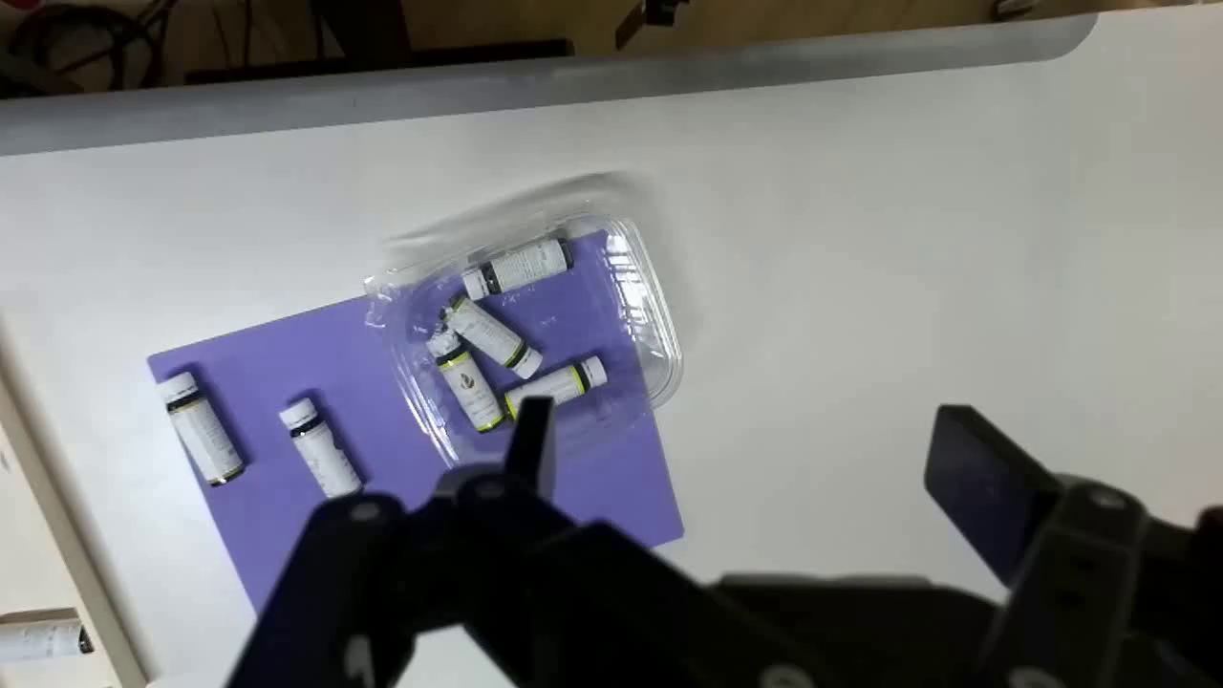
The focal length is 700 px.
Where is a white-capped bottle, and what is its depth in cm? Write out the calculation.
Pixel: (197, 423)
Opposite edges: (171, 378), (229, 481)
Span in the image = sqrt((229 - 171)^2 + (481 - 378)^2) = 118 px
Real span: about 7.9 cm
Depth = focal length * real span / span in the image = 700 * 7.9 / 118 = 46.9 cm
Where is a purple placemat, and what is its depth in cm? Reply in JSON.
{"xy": [311, 354], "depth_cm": 49.5}
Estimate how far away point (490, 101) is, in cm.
49.7
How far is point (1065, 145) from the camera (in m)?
0.61
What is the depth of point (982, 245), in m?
0.61
